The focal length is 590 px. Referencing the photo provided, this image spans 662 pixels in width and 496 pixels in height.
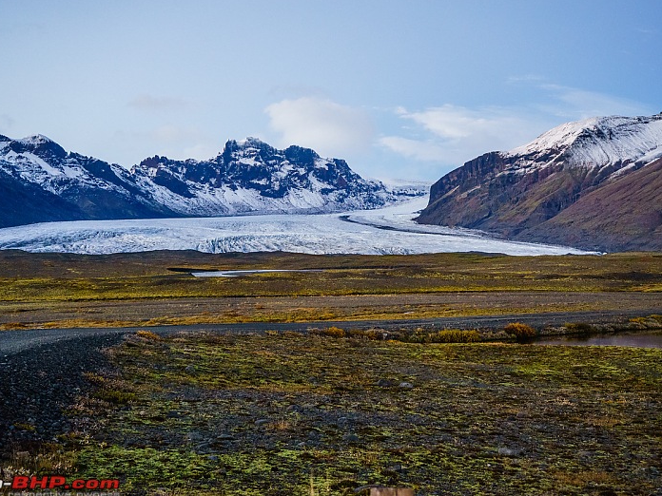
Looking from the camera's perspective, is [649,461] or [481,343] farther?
[481,343]

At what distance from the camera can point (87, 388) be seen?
17.1m

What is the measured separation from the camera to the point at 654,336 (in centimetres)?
4594

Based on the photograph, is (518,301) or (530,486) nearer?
(530,486)

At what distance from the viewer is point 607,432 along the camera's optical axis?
16138mm

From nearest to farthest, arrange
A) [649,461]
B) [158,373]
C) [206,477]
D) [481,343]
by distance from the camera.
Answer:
[206,477] < [649,461] < [158,373] < [481,343]

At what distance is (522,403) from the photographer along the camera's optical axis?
20.0 metres

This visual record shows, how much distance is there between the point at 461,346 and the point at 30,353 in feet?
81.1

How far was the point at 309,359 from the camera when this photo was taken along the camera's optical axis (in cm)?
2861

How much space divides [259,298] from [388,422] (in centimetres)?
5996

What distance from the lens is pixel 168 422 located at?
15004mm

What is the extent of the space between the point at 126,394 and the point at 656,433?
15.0m

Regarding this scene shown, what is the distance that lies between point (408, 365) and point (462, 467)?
621 inches

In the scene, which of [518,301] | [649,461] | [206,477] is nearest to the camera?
[206,477]

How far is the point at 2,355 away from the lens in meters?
20.7

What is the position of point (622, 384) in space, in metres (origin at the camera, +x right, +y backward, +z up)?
(12.22, -24.97, -5.73)

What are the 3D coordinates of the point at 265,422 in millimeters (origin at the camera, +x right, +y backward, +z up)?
(-1718, -15528, -4602)

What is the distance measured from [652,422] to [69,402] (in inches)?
649

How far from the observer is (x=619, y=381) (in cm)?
2563

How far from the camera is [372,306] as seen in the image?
63.6 metres

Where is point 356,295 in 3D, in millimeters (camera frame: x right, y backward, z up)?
(3385, -79626, -6363)

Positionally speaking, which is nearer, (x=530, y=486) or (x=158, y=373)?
(x=530, y=486)

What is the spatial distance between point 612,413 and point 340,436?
9530 mm
